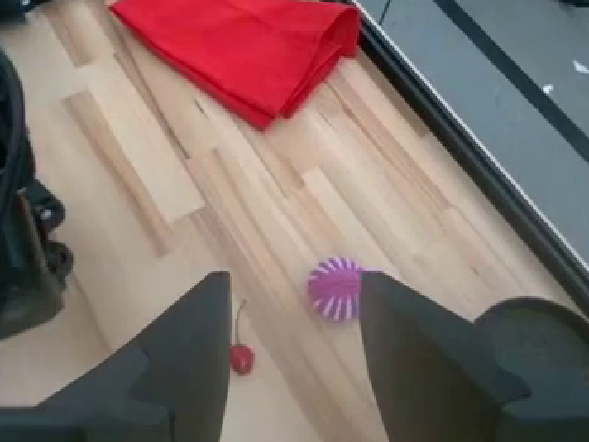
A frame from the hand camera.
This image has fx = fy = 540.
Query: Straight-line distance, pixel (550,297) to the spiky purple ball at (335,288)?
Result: ~0.221 meters
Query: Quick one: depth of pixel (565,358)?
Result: ~0.414 meters
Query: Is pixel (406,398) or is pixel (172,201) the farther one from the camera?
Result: pixel (172,201)
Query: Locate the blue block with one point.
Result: no blue block in this image
